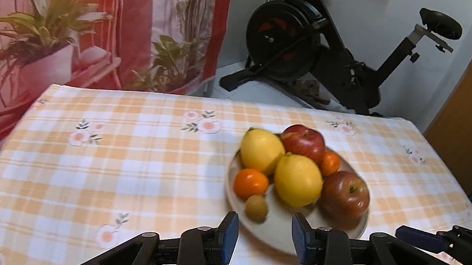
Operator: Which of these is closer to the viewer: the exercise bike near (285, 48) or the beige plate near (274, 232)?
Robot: The beige plate sits closer.
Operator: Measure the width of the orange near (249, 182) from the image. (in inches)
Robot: Close to 1.5 inches.
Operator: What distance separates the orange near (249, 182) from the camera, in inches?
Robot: It's roughly 11.6 inches from the lens.
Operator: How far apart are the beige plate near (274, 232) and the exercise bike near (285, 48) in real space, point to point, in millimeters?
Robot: approx 1194 millimeters
